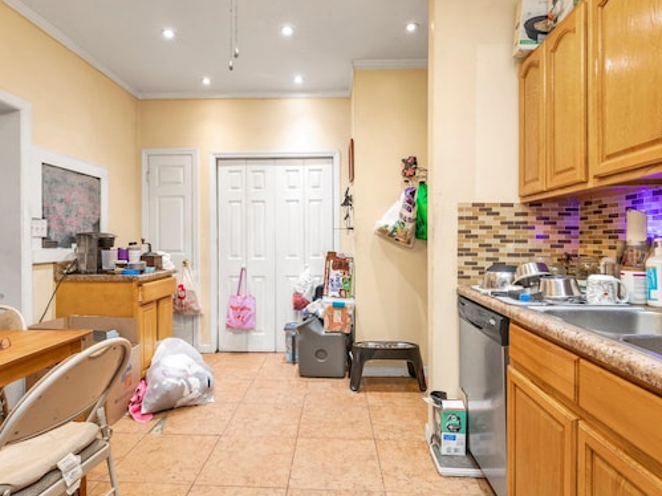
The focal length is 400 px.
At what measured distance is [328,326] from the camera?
3389mm

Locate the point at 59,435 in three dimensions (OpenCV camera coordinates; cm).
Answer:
(-93, 64, 135)

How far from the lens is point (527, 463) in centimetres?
151

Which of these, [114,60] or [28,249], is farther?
[114,60]

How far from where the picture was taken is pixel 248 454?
2217 millimetres

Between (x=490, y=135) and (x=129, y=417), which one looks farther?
(x=129, y=417)

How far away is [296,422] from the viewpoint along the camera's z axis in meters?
2.60

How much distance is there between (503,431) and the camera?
1716mm

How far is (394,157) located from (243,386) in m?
2.25

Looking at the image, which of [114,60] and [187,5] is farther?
[114,60]

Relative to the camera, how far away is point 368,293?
11.2ft

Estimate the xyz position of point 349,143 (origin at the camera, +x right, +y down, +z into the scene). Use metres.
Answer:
(0.17, -1.01, 3.88)

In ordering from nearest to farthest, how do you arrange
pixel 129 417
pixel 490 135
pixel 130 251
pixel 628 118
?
pixel 628 118
pixel 490 135
pixel 129 417
pixel 130 251

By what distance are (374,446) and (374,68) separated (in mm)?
2864

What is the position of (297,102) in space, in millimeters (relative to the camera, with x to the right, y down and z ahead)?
(-344, -1480, 4032)

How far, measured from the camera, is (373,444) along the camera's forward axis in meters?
2.34

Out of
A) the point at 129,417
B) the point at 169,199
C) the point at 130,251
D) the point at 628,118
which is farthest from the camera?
the point at 169,199

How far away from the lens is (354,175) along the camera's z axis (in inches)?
136

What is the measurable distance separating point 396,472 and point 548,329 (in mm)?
1204

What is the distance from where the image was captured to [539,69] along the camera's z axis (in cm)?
198

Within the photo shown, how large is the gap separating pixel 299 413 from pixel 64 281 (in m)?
1.93

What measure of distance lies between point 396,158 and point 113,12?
232 centimetres

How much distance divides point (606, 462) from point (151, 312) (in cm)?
292
